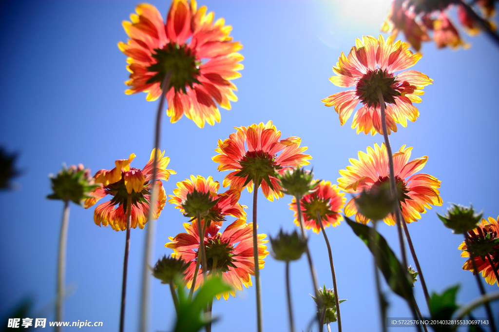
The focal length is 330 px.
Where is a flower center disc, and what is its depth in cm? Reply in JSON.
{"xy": [175, 66], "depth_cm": 20.9}
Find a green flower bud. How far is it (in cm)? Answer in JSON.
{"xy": [72, 184], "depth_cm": 16.8}
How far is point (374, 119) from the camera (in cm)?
29.8
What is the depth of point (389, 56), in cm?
27.2
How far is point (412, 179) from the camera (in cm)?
28.8
